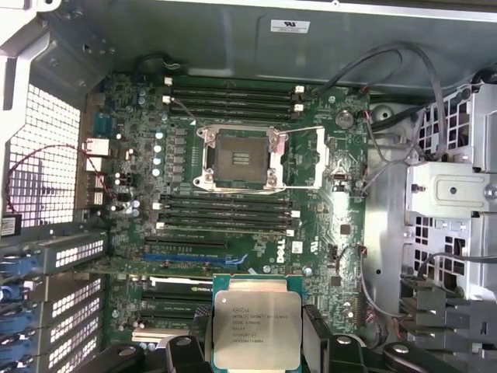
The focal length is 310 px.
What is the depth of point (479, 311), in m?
0.265
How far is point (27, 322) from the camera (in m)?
0.223
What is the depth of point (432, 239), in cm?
32.2
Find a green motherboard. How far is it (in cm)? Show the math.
Location: (238, 174)
Opposite edges: (109, 208), (363, 215)
Apparent size = sqrt((363 - 109)**2 + (215 - 208)**2) = 254 px
Real size ~ 28.1 cm
Distance from the camera = focal length * real size / apparent size = 310 * 28.1 / 254 = 34.3 cm
